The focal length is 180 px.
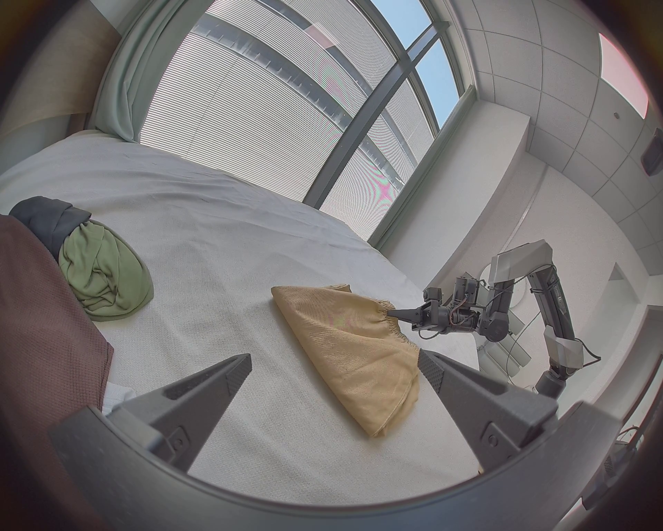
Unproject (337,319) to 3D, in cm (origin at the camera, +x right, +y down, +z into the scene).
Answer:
(1.0, 8.6, 28.3)

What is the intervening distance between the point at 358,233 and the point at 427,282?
37.53 inches

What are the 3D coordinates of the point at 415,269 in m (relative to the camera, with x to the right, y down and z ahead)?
(0.974, 0.037, 1.945)

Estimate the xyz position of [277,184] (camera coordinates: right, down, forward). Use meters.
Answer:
(-0.400, -0.612, 1.243)

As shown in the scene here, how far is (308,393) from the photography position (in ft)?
0.600

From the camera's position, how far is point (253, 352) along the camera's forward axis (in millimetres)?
188

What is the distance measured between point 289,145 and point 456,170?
6.027 feet

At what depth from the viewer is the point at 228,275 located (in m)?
0.264

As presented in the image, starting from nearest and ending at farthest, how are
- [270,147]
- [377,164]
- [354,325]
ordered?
[354,325] → [270,147] → [377,164]

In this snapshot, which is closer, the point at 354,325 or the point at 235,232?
the point at 354,325

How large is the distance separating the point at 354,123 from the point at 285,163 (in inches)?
26.47

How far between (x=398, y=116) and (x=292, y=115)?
1.048 meters

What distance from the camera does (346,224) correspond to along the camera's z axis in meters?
1.670

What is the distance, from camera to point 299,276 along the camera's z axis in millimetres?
391

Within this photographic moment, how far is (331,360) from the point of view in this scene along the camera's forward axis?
0.678ft

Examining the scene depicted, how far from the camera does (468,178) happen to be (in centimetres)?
158.0

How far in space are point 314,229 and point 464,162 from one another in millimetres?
2066

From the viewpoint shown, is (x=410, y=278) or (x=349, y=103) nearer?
(x=349, y=103)

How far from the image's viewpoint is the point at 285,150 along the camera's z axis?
110.1 centimetres

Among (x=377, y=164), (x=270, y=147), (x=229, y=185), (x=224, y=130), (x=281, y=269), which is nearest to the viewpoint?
(x=281, y=269)

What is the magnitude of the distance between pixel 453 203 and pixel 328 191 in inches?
55.75

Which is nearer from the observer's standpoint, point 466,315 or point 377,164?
point 466,315

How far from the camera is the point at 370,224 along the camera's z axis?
6.598ft
